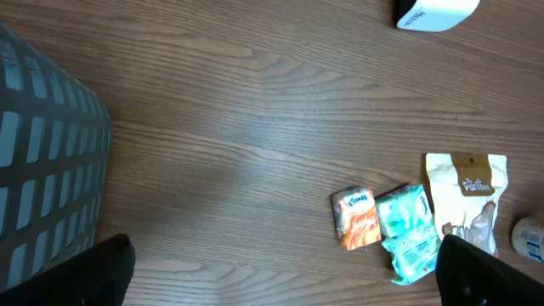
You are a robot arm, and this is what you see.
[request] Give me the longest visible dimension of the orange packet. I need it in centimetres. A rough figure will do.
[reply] Roughly 8 cm at its longest.
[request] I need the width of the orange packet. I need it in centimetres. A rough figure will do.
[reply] Somewhere near 6 cm.
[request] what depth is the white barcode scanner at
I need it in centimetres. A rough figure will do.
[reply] 37 cm from the camera.
